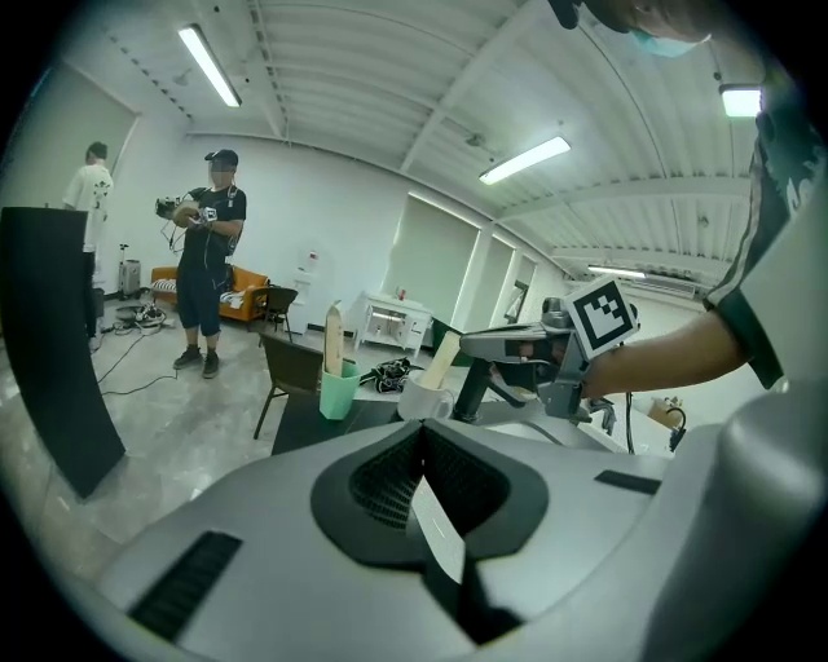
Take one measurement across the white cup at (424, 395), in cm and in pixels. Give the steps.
True span ≈ 10.1 cm
Endpoints: (401, 395), (452, 395)
Apparent span = 452 - 401 = 51 px
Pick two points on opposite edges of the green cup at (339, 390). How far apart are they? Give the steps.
True span ≈ 6.1 cm
Endpoints: (320, 388), (355, 392)
Apparent span = √((355 - 320)² + (392 - 388)²) = 35 px
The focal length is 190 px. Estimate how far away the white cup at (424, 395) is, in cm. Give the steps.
Depth = focal length · true span / apparent span = 190 · 10.1 / 51 = 37.6 cm
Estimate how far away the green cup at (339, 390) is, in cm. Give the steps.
Depth = focal length · true span / apparent span = 190 · 6.1 / 35 = 33.1 cm
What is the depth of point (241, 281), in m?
2.081
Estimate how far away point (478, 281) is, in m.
3.751
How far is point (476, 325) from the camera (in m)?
4.124
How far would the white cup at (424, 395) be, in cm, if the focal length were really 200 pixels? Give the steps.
Depth = focal length · true span / apparent span = 200 · 10.1 / 51 = 39.6 cm
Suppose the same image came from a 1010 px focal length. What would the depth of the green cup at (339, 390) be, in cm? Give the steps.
Depth = focal length · true span / apparent span = 1010 · 6.1 / 35 = 176.0 cm
